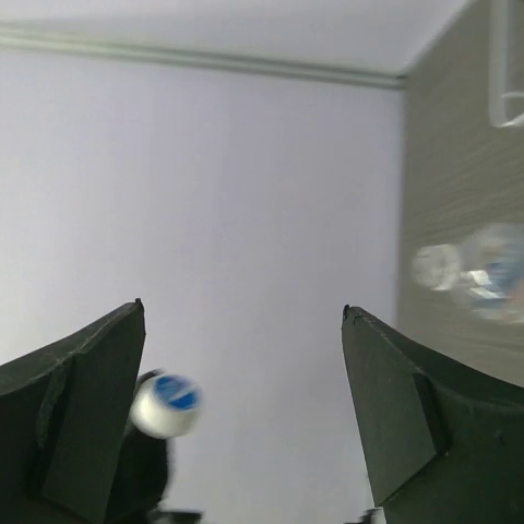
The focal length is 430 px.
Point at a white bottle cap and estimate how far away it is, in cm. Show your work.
Pixel: (165, 406)
Edges: (154, 437), (178, 376)
Size in pixels = √((178 - 154)² + (437 - 376)²) = 66 px
Physical size ≈ 3.1 cm
Depth = focal length · physical size / size in pixels = 430 · 3.1 / 66 = 20.2 cm
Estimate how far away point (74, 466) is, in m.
0.092
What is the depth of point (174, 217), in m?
0.830
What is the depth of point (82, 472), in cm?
9.6
